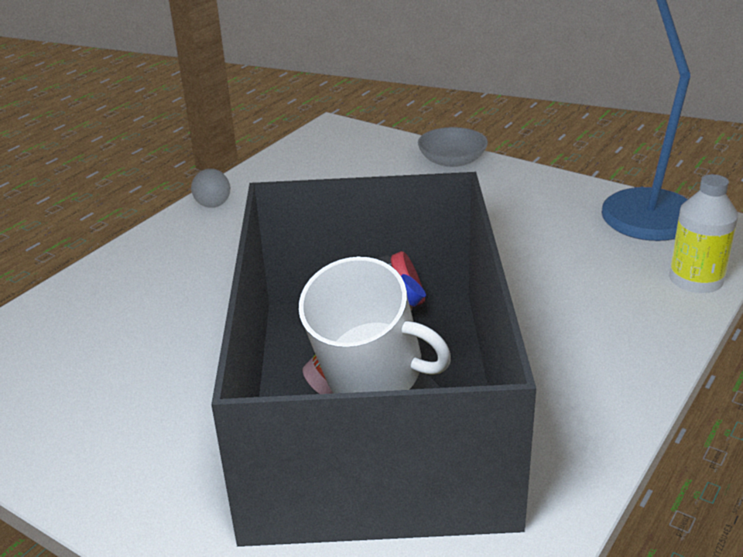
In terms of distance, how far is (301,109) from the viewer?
13.164 feet

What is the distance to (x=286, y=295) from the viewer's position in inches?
44.25

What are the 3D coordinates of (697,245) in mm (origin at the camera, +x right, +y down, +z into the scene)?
(389, -39, 1088)

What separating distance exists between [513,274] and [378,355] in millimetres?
475

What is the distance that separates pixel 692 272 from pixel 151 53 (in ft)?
13.281

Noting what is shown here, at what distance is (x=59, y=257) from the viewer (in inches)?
120.17

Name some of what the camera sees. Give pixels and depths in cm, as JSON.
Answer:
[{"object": "ball", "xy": [210, 188], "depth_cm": 131.1}, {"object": "bottle", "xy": [704, 237], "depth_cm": 107.9}]

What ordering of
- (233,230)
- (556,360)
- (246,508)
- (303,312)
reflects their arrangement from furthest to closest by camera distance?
(233,230), (556,360), (246,508), (303,312)

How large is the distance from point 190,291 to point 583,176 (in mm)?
618

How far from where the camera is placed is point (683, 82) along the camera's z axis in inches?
43.13

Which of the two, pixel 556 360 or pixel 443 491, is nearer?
pixel 443 491

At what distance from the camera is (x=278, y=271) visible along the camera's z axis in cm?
110.5

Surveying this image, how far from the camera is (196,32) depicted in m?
3.224

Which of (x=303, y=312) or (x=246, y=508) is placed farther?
(x=246, y=508)

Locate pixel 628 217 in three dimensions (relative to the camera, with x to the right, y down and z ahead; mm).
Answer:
(349, -83, 1243)

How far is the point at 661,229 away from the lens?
3.984ft

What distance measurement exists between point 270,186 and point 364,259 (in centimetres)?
30.7

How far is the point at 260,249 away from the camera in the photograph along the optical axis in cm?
106.6
